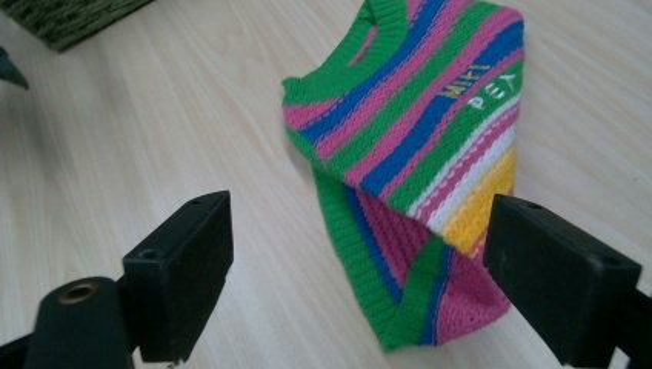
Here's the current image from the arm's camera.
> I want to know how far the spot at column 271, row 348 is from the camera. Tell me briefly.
Somewhere near 183 millimetres.
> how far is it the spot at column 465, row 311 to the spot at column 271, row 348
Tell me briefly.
Just about 104 millimetres.
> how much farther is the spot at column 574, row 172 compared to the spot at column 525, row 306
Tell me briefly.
Depth difference is 108 millimetres.
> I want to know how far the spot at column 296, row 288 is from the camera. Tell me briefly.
193 millimetres, roughly.
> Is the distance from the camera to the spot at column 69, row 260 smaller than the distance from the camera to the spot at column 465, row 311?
no
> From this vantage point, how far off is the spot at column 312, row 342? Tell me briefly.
I'd say 180 millimetres.
